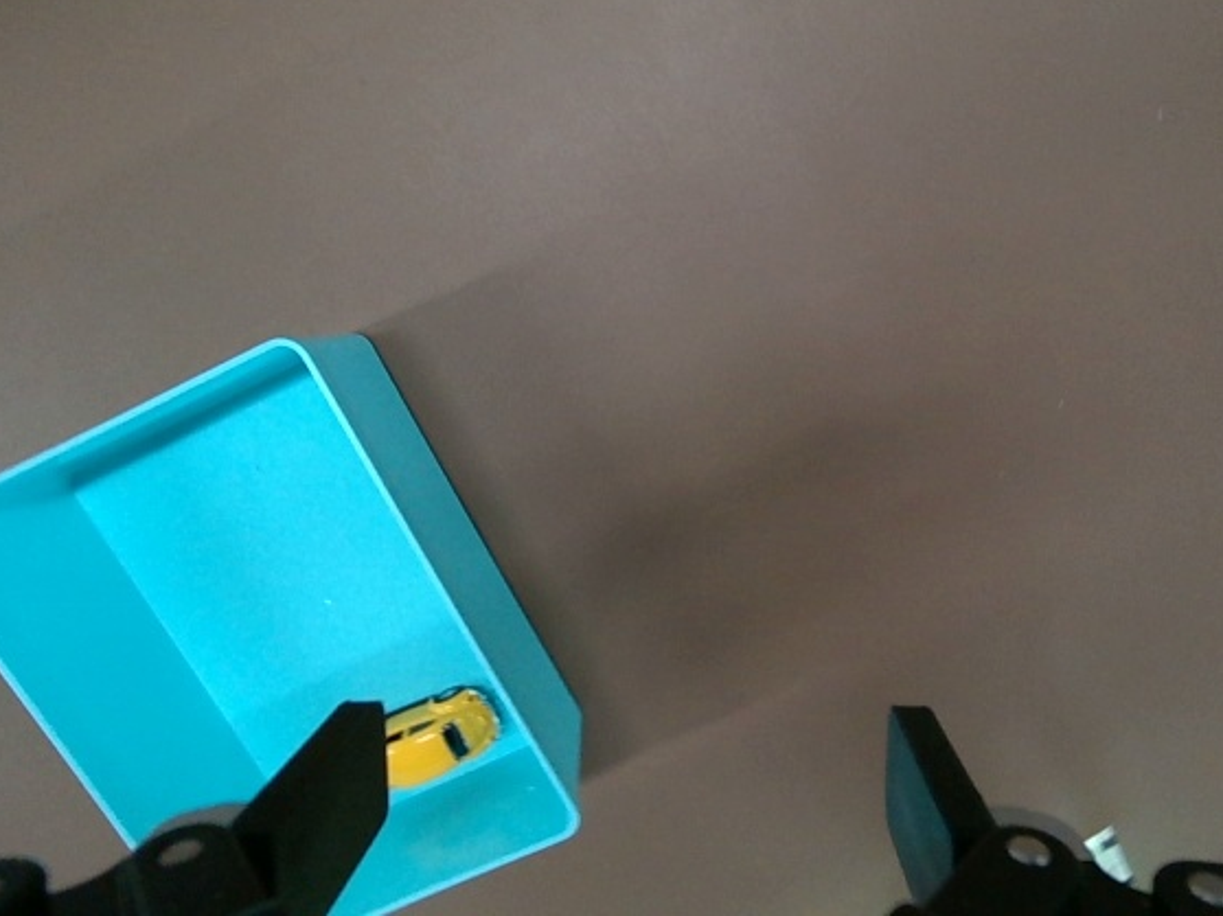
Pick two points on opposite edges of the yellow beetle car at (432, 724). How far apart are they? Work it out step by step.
Actual size ≈ 4.7 cm
Opposite edges: (422, 699), (451, 770)
Apparent size = sqrt((451 - 422)^2 + (770 - 699)^2) = 77 px
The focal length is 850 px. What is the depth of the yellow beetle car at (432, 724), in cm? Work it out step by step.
Distance from the camera = focal length * actual size / apparent size = 850 * 4.7 / 77 = 51.9 cm
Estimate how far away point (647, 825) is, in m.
0.59
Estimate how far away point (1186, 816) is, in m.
0.59
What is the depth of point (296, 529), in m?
0.53
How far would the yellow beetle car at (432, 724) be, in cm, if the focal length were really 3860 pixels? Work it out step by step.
Distance from the camera = focal length * actual size / apparent size = 3860 * 4.7 / 77 = 235.6 cm
